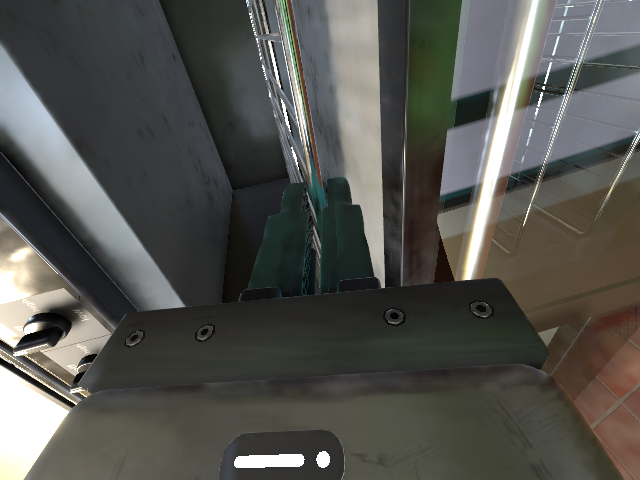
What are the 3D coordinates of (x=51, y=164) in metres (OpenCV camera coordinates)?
(-0.193, -0.054, 0.202)

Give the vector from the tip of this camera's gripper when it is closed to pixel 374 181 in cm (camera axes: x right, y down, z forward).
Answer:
(5.8, -4.2, 14.8)

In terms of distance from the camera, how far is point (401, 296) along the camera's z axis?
0.212 ft

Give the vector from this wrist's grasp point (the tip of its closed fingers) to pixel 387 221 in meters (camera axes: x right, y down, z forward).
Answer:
(0.057, 0.004, 0.087)

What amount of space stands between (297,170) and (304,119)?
0.122 metres

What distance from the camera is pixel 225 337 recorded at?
0.208ft

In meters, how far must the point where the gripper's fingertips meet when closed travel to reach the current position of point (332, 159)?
0.375

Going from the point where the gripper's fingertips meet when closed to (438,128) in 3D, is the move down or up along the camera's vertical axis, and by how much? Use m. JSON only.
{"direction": "up", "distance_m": 0.046}

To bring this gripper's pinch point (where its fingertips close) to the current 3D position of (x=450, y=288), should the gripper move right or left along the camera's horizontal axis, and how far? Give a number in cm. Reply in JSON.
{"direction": "right", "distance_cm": 3.0}

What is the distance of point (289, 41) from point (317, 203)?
0.202ft

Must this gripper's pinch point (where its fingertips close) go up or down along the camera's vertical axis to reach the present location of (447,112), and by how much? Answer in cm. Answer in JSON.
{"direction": "up", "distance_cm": 5.4}

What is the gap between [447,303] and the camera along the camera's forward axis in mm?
61

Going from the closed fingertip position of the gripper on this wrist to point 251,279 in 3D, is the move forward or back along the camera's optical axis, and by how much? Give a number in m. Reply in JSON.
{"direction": "back", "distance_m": 0.061}

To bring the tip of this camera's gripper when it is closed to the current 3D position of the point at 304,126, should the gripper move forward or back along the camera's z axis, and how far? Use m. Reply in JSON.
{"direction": "back", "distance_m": 0.044}

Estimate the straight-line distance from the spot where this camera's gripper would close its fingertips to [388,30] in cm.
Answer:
10.3

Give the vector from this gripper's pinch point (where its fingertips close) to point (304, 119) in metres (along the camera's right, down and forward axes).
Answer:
(-0.006, -0.026, -0.045)

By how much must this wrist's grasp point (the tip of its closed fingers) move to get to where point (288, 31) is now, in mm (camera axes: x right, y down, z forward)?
(-10, -47, -62)

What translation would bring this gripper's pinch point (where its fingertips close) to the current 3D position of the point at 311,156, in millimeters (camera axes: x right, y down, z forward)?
(-3, -14, -37)

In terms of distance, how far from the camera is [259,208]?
0.640m

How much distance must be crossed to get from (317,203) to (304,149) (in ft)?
0.084
